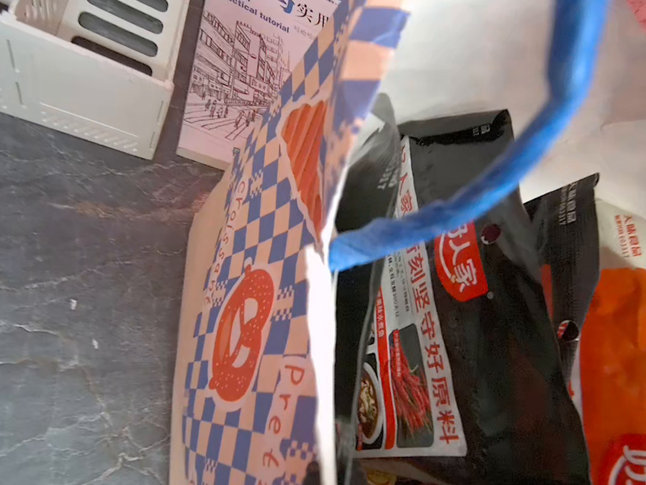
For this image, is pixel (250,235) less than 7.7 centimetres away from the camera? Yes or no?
No
